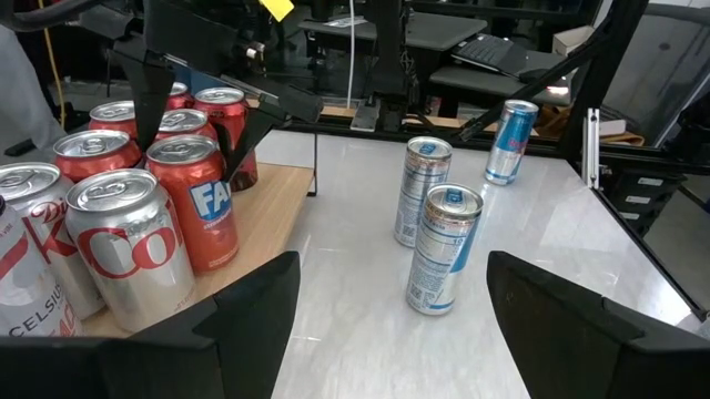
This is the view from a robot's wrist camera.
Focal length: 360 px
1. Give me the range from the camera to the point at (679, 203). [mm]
About 2144 mm
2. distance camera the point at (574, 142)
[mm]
About 696 mm
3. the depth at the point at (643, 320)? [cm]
About 6.4 cm
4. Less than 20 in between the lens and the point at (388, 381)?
Yes
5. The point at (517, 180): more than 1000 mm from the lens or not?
No
